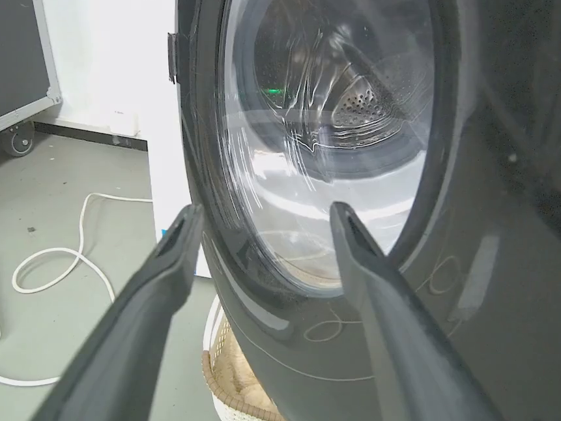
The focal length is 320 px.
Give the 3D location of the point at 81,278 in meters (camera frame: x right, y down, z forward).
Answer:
(-0.431, 0.148, 0.684)

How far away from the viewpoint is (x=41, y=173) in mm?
989

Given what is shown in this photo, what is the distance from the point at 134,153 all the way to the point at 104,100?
0.681 ft

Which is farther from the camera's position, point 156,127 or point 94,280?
point 94,280

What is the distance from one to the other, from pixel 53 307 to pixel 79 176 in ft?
1.692

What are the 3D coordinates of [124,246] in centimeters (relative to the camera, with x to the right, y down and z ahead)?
(-38.1, 8.9, 77.4)

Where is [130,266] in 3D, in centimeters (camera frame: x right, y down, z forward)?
(-34.0, 12.7, 72.3)

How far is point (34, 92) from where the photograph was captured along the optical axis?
98.8 centimetres

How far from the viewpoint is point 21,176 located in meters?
0.965

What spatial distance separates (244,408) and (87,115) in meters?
1.157

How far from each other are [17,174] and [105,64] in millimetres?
450

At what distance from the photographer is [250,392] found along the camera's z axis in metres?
0.458

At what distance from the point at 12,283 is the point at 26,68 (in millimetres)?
701

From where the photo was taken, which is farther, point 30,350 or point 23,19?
point 23,19

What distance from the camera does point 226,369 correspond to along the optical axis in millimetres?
477

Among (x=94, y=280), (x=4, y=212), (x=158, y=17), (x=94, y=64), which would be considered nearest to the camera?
(x=158, y=17)

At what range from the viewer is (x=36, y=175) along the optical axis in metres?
0.974

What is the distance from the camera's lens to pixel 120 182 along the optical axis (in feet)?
3.255

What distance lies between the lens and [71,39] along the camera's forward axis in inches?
38.54

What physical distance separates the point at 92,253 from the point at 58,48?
0.751 m

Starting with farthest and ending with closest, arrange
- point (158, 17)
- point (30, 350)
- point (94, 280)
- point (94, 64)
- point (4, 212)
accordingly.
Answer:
point (94, 64), point (4, 212), point (94, 280), point (30, 350), point (158, 17)

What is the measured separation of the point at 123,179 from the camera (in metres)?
1.007
